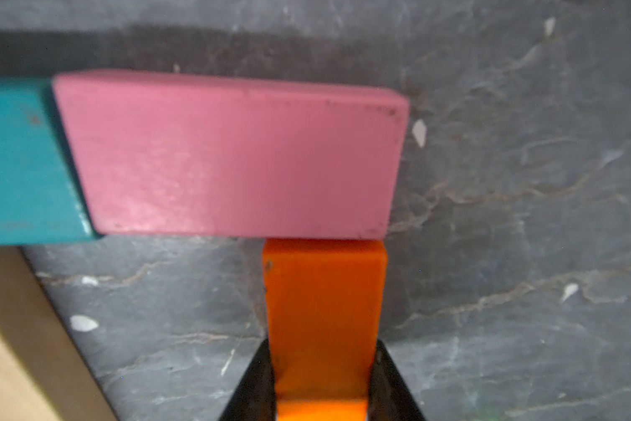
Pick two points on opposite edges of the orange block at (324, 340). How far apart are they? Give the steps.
Physical size ≈ 2.9 cm
Opposite edges: (269, 340), (376, 340)
Size in the image = 376 - 269 = 107 px
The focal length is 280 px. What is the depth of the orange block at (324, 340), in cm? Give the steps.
Distance from the camera = focal length · physical size / size in the image = 280 · 2.9 / 107 = 7.6 cm
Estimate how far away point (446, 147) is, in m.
0.071
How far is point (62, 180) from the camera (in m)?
0.052
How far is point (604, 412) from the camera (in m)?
0.132
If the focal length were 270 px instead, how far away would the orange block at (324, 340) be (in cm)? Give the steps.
Distance from the camera = focal length · physical size / size in the image = 270 · 2.9 / 107 = 7.3 cm
